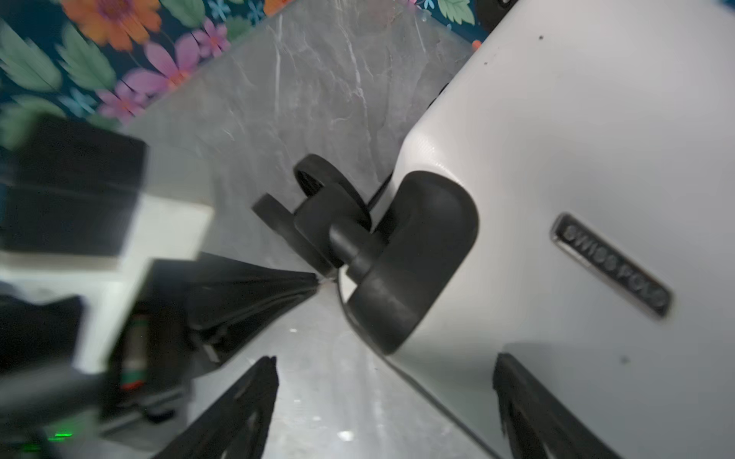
Say whether the shell at [557, 159] is less than 7 cm from the pincer tips. (yes/no)
Answer: No.
